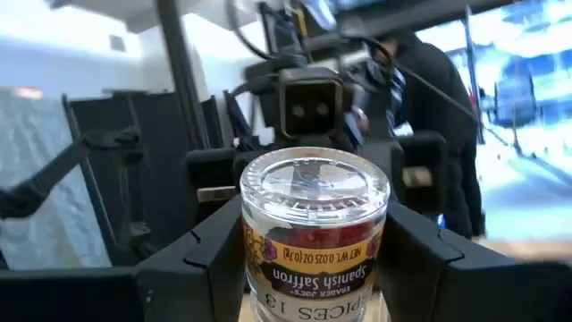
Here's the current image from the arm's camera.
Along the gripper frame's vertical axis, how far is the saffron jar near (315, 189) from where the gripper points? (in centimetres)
I'd say 2.2 centimeters up.

